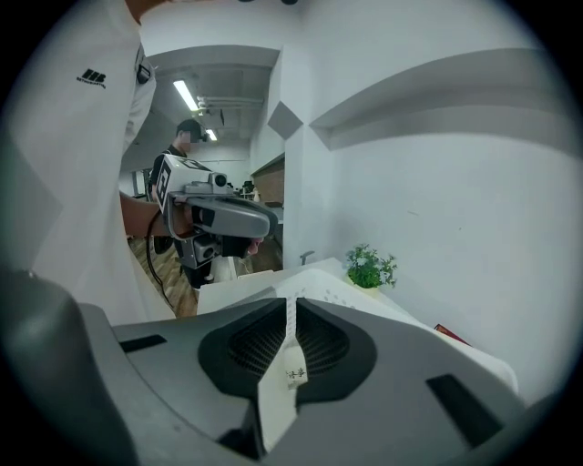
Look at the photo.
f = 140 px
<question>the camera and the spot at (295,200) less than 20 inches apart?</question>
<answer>No</answer>
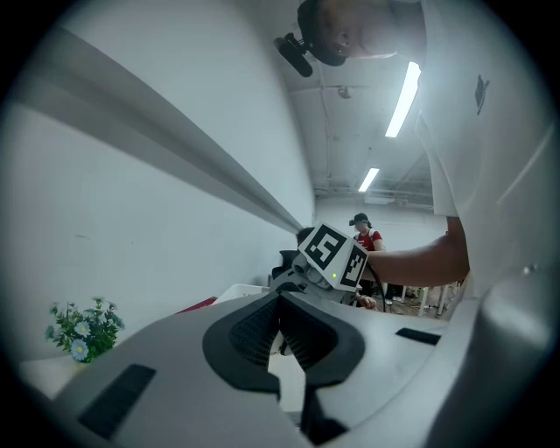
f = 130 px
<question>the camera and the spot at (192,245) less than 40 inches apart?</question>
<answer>Yes</answer>
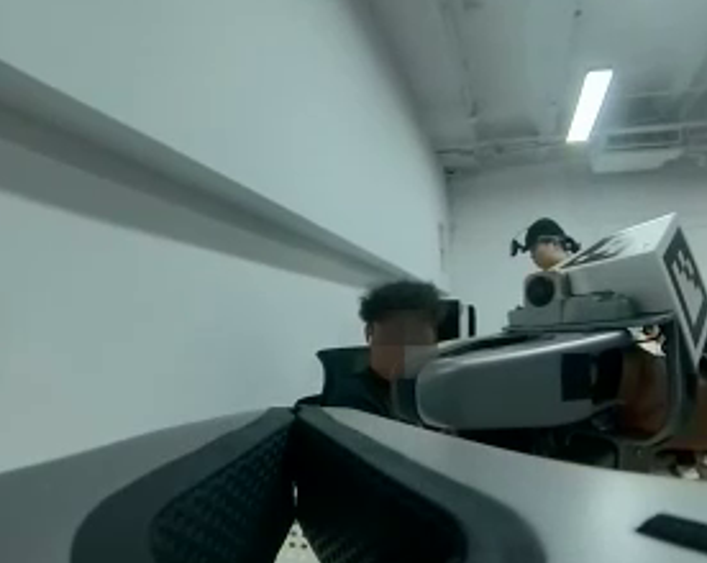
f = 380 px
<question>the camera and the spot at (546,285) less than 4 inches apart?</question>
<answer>No</answer>
